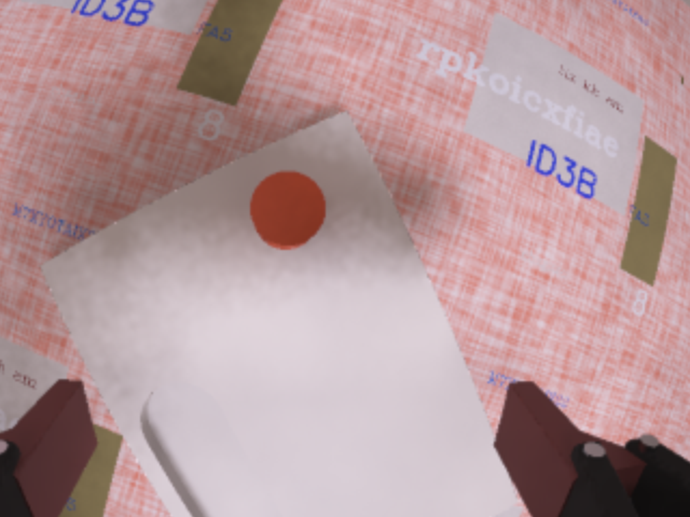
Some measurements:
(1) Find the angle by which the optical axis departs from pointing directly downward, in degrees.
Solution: 9°.
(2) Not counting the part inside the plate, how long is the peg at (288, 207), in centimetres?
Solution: 2.9 cm.
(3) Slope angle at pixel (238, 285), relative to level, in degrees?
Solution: 0°.
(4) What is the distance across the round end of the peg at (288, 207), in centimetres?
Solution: 2.5 cm.
